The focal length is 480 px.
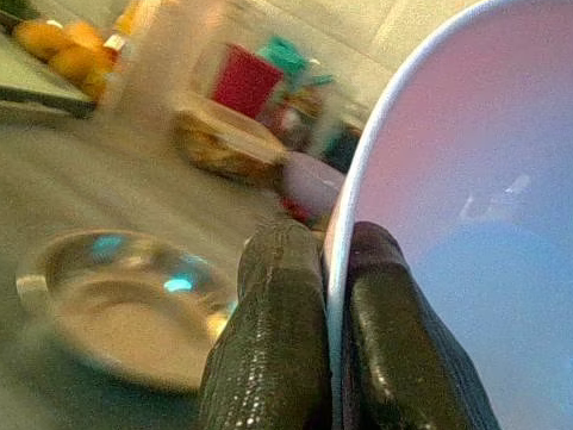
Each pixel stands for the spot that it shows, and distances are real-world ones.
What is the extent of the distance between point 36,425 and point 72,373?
0.04 m

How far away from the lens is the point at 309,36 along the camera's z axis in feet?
3.04

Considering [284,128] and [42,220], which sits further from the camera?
[284,128]

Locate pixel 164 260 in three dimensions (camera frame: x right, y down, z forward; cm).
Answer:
(-8.9, 3.3, 35.0)

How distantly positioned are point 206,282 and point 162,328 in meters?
0.05

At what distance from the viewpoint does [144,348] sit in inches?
11.28

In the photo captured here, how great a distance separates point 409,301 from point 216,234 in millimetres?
453

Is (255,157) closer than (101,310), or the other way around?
(101,310)

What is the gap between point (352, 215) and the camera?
0.260ft

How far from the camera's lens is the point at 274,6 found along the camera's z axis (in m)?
0.95

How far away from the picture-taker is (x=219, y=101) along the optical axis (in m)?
0.79

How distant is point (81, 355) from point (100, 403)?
26 millimetres

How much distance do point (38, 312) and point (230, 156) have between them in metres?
0.44

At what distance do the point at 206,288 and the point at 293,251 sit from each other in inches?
11.07

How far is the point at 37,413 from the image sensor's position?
0.721 feet

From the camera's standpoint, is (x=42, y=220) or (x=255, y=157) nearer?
(x=42, y=220)

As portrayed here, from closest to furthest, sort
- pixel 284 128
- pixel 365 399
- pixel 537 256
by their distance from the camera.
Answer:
pixel 365 399
pixel 537 256
pixel 284 128

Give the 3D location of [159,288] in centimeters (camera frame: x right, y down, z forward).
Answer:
(-9.0, 5.2, 33.8)

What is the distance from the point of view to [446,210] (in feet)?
0.41

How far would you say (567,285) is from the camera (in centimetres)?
13.6

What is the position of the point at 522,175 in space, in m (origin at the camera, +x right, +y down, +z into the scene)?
(0.063, -0.011, 0.129)

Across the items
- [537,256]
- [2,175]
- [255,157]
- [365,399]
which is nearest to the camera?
[365,399]

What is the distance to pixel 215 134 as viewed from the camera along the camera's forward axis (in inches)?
25.78
